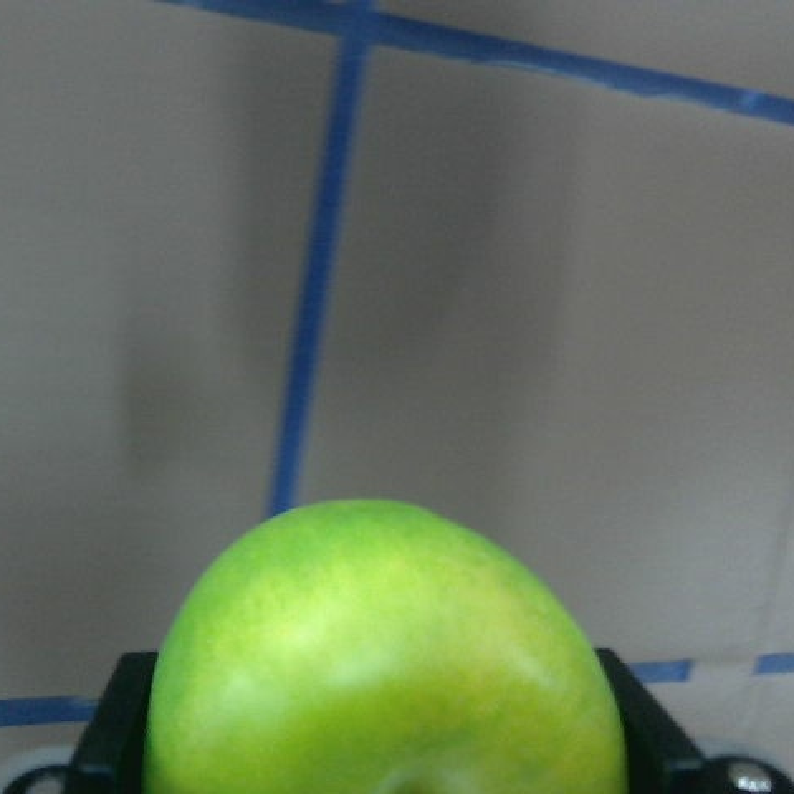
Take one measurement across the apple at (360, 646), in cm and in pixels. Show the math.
True size ≈ 7.5 cm
Edges: (162, 646), (589, 646)
Apparent size = 589 - 162 = 427 px
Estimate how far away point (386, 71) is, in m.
0.263
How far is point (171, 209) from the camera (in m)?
0.251
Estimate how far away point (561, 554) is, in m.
0.316
